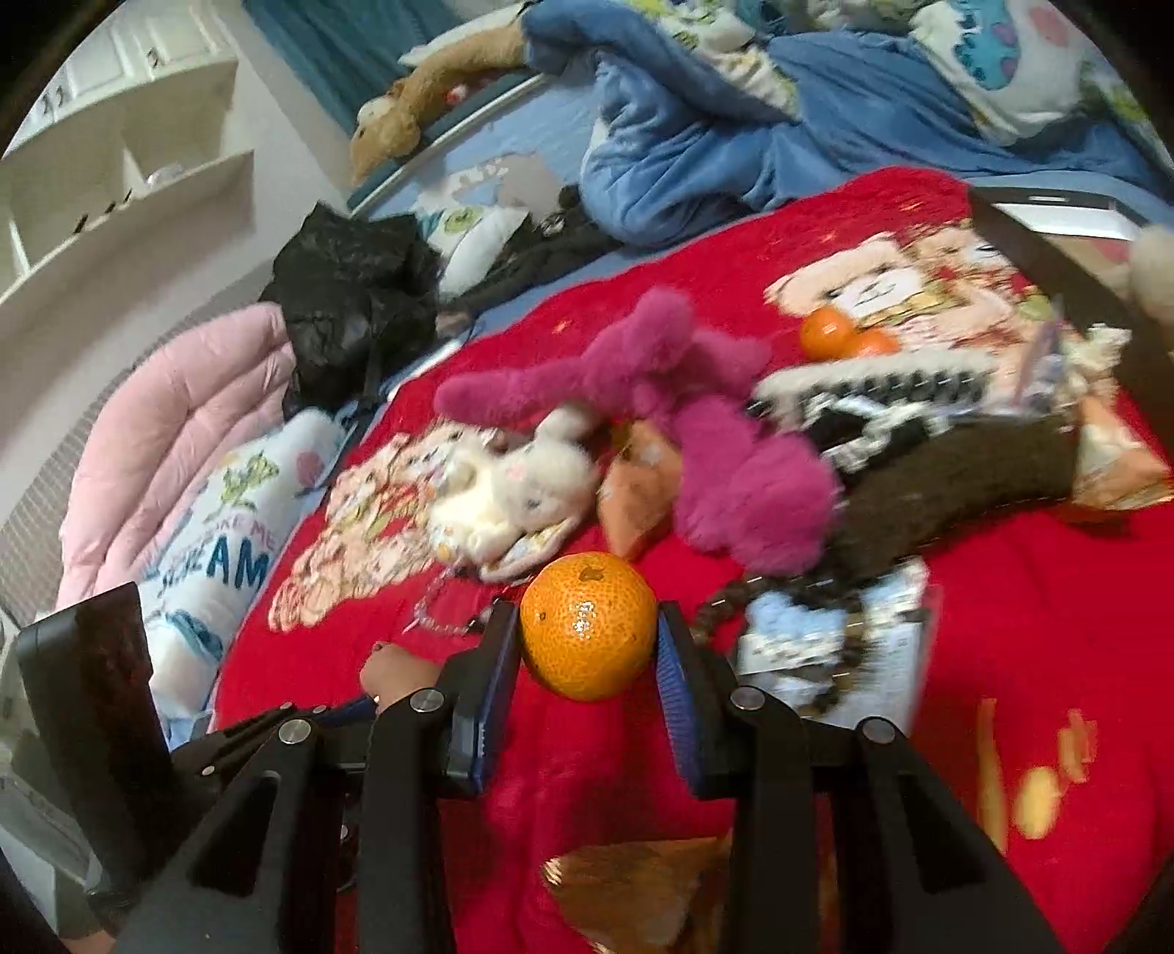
The orange seen at (588, 610) and the magenta plush seen at (760, 494) are seven centimetres apart.
The physical width of the orange seen at (588, 610) comes out to three centimetres.
Looking at the orange seen at (588, 610) and the blanket seen at (690, 153), what sits nearer the lens is the orange.
The magenta plush seen at (760, 494) has a depth from the camera of thirteen centimetres.
